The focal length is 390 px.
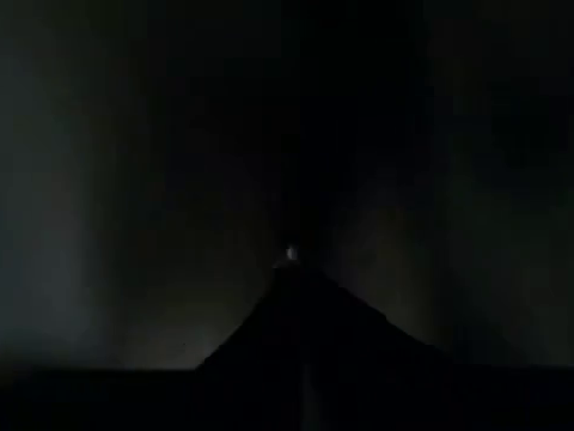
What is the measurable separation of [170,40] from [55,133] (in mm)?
44

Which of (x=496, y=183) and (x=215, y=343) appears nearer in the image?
(x=496, y=183)

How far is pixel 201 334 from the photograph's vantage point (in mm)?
141

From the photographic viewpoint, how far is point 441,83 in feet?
0.281

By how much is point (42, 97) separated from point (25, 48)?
1.2 centimetres

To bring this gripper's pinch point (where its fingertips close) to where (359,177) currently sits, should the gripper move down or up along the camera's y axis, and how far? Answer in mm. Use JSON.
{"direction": "up", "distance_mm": 30}

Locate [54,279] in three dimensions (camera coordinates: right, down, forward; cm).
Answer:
(-8.4, 2.3, 13.5)

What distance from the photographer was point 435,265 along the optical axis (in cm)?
11.2

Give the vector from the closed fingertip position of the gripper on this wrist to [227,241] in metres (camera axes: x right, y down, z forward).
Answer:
(-0.022, -0.012, 0.006)

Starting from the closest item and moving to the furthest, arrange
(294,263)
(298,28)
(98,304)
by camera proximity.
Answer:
(298,28) < (294,263) < (98,304)

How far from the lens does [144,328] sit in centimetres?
14.3

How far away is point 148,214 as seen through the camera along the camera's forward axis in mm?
114

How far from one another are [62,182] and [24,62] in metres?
0.034

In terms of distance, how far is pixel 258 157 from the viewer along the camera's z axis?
10.0 centimetres

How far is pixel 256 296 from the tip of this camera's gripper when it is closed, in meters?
0.022

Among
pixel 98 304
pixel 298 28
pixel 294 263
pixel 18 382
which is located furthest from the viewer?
pixel 18 382

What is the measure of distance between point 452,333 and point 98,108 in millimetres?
124

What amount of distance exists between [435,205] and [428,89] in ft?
0.099

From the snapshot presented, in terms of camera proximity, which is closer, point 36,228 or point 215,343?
point 36,228

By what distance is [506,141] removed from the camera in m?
0.091

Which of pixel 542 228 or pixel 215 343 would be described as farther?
pixel 215 343

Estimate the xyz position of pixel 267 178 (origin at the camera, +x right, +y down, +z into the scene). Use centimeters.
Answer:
(-0.5, -1.0, 10.3)

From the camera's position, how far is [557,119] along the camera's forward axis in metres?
0.088

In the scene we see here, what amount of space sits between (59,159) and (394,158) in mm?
92

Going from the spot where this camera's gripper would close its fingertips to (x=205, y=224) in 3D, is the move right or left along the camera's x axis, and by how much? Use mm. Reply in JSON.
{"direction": "left", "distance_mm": 28}

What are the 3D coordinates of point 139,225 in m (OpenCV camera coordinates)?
(-0.045, 0.003, 0.116)

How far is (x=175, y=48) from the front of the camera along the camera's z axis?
0.087 metres
